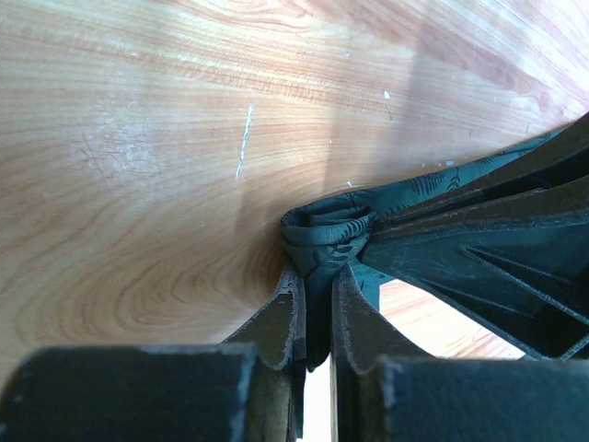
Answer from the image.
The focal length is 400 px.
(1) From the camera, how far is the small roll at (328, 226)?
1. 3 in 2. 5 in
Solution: 2.
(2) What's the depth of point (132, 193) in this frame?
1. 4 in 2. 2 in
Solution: 1.
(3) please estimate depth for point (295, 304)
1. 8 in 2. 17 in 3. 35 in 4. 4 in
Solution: 4.
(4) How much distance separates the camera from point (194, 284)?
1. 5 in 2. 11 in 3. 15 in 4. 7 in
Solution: 1.
